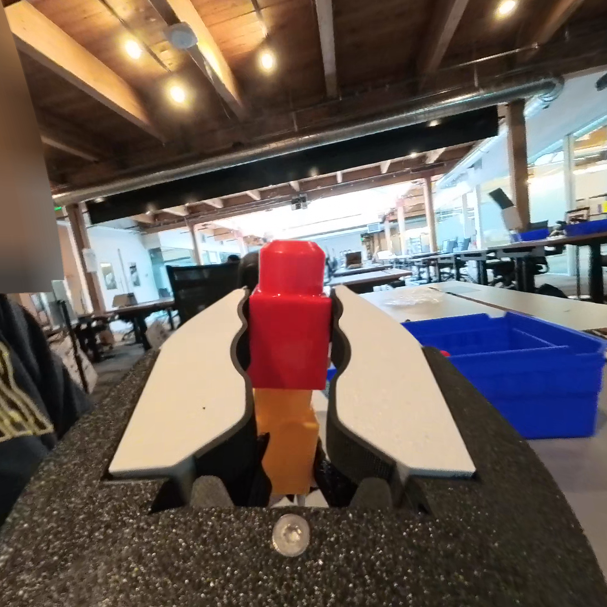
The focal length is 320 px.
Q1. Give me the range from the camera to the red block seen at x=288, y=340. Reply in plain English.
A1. The depth is 0.4 ft.

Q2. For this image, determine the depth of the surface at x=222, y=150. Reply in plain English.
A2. It's 15.9 ft away.

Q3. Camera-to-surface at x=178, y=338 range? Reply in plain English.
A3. 0.3 ft from the camera.

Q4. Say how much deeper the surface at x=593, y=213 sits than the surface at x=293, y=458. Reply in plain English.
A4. The surface at x=593, y=213 is 16.0 ft farther back.

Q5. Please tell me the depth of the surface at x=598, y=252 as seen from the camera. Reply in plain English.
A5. 8.8 ft, roughly.

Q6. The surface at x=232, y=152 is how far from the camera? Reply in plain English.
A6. The depth is 15.6 ft.

